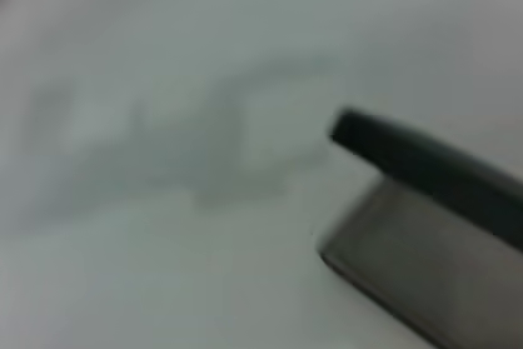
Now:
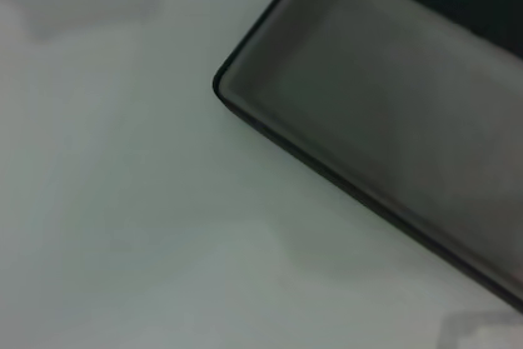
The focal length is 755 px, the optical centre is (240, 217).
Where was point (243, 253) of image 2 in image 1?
out of view
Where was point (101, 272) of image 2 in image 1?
out of view
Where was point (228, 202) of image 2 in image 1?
[326, 332]
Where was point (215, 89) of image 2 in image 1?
[320, 254]
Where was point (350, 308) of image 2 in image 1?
out of view
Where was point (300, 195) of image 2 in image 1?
[377, 330]
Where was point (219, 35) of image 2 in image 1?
[326, 219]
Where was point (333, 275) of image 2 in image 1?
out of view
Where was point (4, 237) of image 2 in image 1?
out of view
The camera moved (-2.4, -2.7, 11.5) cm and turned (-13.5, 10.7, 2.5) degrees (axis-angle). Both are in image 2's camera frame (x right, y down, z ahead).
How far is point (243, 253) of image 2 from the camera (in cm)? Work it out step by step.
Match in image 1: out of view, so can't triangulate
Depth by eye ~ 25.8 cm
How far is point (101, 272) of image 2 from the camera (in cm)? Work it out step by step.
Match in image 1: out of view, so can't triangulate
Depth by eye ~ 27.3 cm
